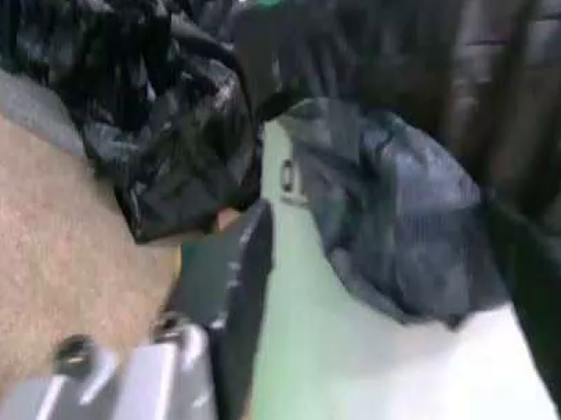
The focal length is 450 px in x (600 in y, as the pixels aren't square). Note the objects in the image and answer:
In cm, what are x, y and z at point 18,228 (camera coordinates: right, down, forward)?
(-36.1, 2.0, 66.4)

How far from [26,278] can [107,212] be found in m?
0.19

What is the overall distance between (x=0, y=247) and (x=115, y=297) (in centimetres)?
14.9

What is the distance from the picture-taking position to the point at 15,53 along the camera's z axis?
0.88 meters

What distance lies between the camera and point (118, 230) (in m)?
0.78

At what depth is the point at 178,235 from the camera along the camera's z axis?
841mm

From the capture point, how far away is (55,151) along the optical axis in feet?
2.67

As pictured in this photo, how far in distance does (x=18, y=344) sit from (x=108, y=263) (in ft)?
0.59

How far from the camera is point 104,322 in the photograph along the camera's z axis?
648 millimetres

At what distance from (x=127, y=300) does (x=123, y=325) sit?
1.65 inches

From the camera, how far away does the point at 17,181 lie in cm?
71.9

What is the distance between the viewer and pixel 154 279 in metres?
0.76

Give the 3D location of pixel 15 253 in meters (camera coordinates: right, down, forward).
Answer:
(-0.349, 0.044, 0.634)

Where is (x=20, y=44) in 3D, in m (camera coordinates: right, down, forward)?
(-0.469, -0.224, 0.874)

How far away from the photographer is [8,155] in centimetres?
74.1

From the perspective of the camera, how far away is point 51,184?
756 millimetres
